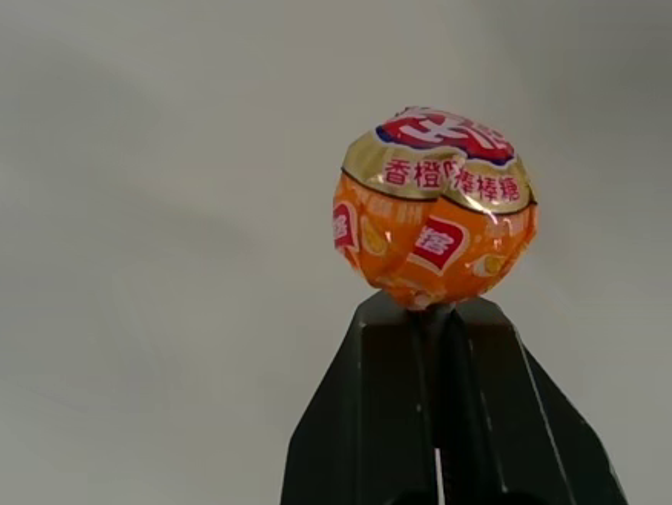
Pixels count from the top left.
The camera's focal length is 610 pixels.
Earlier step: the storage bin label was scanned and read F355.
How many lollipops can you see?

One

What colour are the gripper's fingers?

Black

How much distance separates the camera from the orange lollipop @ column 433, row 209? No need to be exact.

Approximately 8 cm

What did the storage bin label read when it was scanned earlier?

F355

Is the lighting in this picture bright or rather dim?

The lighting is rather dim and muted.

